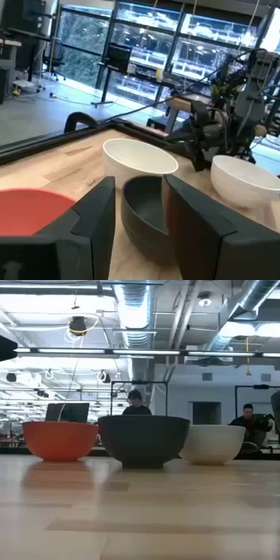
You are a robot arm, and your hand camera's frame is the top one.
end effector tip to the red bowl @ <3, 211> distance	22 cm
